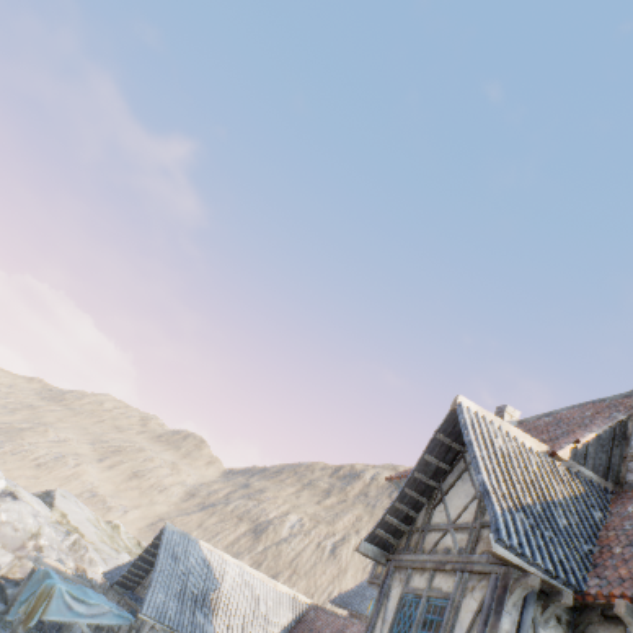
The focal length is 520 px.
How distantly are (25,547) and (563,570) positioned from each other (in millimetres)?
31932

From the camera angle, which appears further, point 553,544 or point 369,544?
point 369,544

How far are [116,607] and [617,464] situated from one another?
57.3ft

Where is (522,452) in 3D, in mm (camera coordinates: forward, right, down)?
(9700, 3913, 2617)

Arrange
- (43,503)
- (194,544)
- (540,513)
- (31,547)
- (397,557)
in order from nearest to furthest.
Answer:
(540,513), (397,557), (194,544), (31,547), (43,503)

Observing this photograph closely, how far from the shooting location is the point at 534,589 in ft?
22.9

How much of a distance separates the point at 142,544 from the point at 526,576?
43071mm

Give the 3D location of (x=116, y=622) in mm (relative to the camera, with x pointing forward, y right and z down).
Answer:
(17856, -6933, 10726)

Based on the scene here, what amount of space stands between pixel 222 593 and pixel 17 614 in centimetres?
718

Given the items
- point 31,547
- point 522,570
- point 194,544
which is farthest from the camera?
point 31,547

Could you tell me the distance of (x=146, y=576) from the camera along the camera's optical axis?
21540mm

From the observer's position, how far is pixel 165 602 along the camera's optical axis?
18.4 m

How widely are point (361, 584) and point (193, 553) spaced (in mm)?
11085

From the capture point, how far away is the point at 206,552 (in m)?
21.3

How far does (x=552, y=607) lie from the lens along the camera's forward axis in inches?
269

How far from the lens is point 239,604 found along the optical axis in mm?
20628

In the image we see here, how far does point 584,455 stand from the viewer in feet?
35.2

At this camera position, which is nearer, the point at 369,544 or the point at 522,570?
the point at 522,570

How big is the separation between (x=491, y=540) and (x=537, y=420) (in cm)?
926

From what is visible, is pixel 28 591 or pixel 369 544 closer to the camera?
pixel 369 544

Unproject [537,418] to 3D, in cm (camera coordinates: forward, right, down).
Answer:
(1518, 654, 308)

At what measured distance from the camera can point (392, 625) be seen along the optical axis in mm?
9064

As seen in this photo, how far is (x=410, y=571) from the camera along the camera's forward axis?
376 inches
